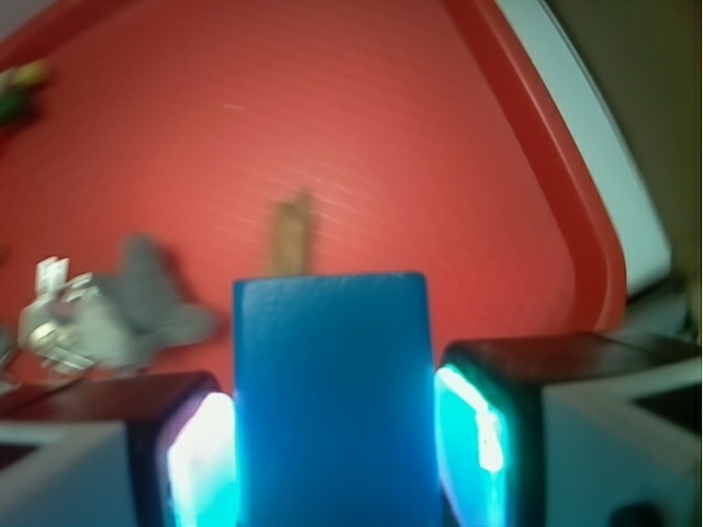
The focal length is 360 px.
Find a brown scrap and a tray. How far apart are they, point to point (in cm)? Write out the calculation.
Brown scrap: pixel (291, 236), depth ≈ 18.4 cm
Tray: pixel (439, 164), depth ≈ 18.4 cm
Gap in the image plane ≈ 8.4 cm
Depth gap = 18.4 - 18.4 = 0.0 cm
Total distance = √(gap in the image plane² + depth gap²) = √(8.4² + 0.0²) = 8.4 cm
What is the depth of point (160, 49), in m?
0.189
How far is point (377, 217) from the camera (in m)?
0.184
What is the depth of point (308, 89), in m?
0.186
